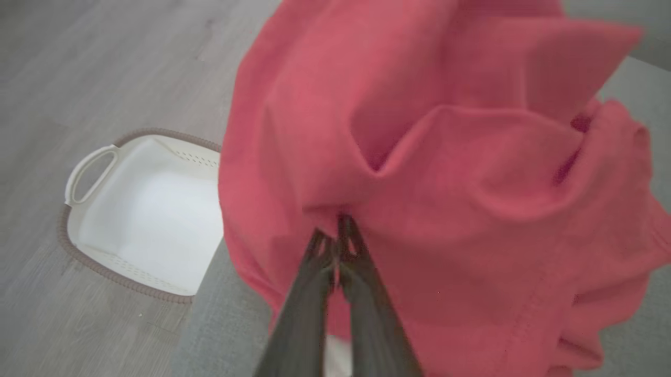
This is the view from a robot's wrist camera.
Looking at this photo, what's the depth of the spot at x=165, y=238? In cm, please.
=> Somewhere near 42.5cm.
Say the depth of the white laundry basket near x=141, y=209. In cm, please.
=> About 44.0cm from the camera.
What's the straight distance from the spot at x=212, y=103 over to the white laundry basket near x=141, y=209? In cm, please.
=> That's roughly 34.8cm.
